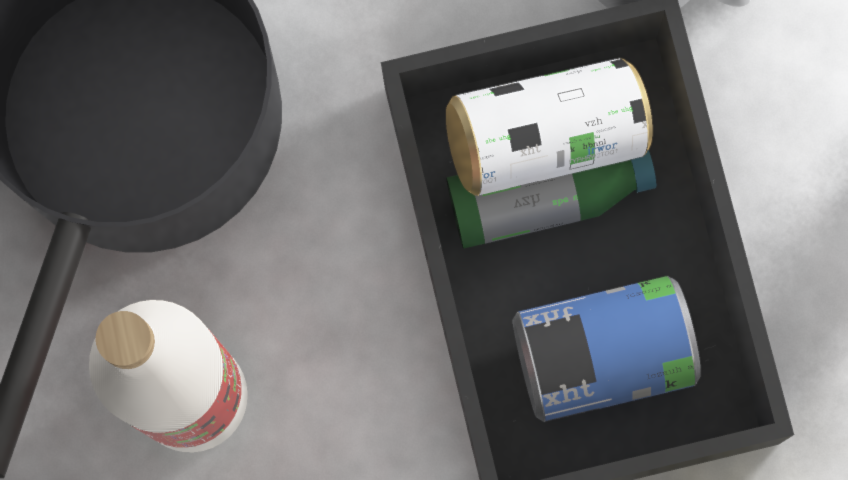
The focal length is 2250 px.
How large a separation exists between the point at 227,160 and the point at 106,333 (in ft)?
1.110

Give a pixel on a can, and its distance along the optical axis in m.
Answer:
(548, 126), 1.431 m

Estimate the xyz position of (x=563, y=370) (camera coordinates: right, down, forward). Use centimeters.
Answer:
(8.9, 8.4, 144.2)

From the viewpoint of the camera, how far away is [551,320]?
4.770 ft

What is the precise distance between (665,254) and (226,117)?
0.315 meters

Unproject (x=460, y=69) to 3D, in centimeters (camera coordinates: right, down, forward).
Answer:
(2.4, -11.4, 150.7)

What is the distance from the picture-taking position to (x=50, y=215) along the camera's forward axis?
1.433 m

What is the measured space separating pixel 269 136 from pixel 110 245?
0.436 ft

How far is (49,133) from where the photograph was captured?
154.9 cm

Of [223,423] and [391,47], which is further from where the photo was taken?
[391,47]

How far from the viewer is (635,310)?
4.755 feet

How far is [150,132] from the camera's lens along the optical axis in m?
1.548

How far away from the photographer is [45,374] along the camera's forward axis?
1.524 metres

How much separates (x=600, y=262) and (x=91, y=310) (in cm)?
34.7

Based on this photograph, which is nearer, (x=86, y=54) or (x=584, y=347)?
(x=584, y=347)

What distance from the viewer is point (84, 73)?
1.556 metres

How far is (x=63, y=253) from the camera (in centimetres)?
141.8
